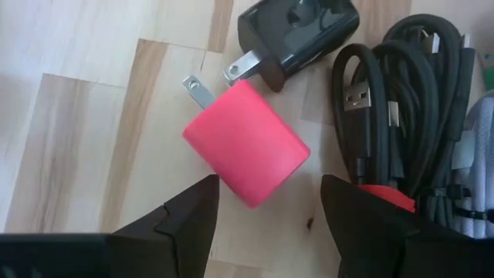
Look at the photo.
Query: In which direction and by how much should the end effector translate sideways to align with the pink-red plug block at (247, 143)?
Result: left: 1.0 cm
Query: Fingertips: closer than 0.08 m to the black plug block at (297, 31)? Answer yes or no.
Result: yes
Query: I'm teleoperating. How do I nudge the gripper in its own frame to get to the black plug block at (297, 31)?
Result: right: 0.8 cm, up: 6.1 cm and forward: 0.7 cm
